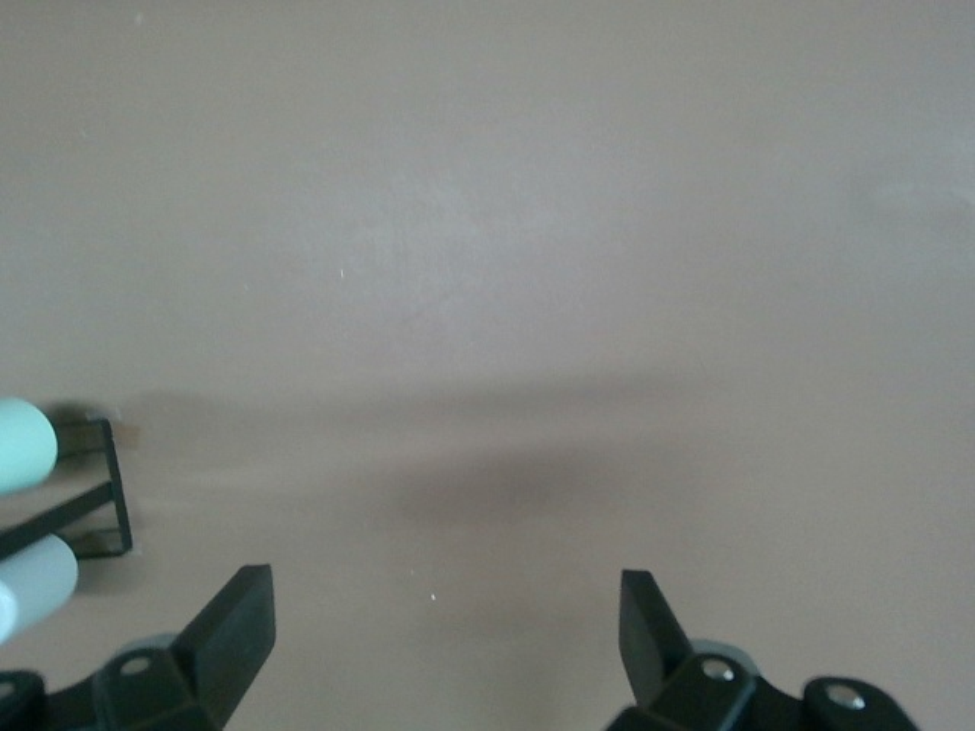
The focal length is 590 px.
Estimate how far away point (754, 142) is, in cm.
54.5
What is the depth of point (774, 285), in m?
0.563
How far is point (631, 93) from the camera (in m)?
0.535
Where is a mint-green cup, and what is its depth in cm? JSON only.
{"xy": [23, 442], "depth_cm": 45.3}
